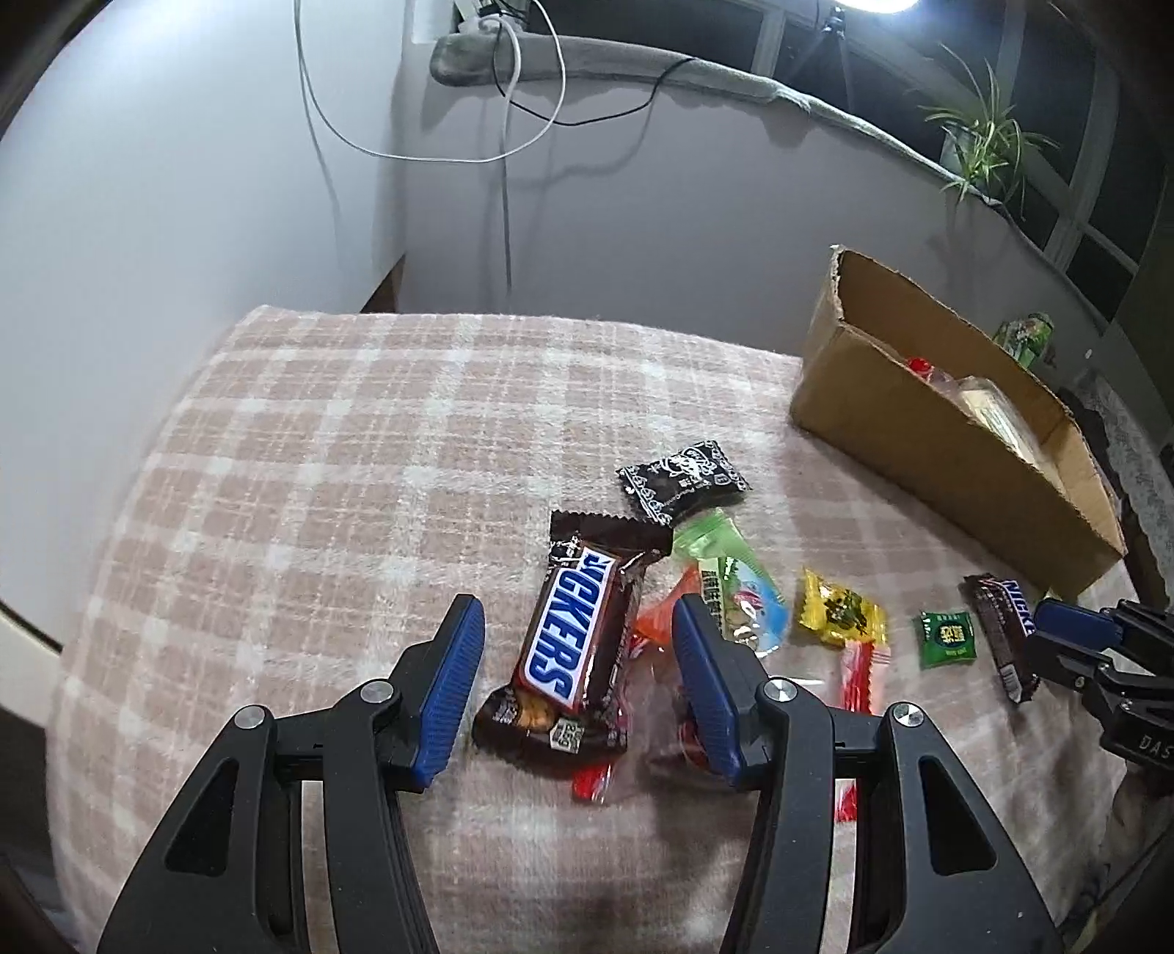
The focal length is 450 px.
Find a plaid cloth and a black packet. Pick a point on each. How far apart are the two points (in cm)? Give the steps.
Plaid cloth: at (294, 456), depth: about 15.8 cm
Black packet: at (683, 481), depth: about 16.4 cm
Offset across the image: about 15.5 cm
Depth offset = 16.4 - 15.8 = 0.6 cm
Total distance = sqrt(offset across the image^2 + depth offset^2) = sqrt(15.5^2 + 0.6^2) = 15.5 cm
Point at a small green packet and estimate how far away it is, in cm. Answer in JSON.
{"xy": [949, 639], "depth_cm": 13.6}
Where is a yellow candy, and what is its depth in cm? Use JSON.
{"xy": [841, 611], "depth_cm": 13.7}
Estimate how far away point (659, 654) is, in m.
0.125
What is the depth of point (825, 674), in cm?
13.1
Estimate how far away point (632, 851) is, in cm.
9.2
